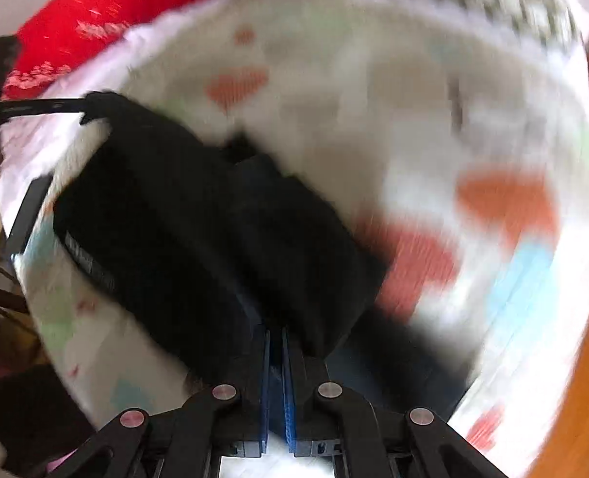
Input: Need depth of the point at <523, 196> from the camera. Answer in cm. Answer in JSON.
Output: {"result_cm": 21.6}
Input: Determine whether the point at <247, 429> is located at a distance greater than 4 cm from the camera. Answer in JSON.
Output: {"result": true}
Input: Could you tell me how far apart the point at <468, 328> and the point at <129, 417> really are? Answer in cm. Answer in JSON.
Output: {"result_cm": 22.8}
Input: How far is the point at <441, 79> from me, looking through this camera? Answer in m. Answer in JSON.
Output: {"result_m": 0.293}
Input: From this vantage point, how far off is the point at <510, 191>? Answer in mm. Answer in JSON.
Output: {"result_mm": 221}
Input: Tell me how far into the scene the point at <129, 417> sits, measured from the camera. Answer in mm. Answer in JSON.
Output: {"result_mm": 59}
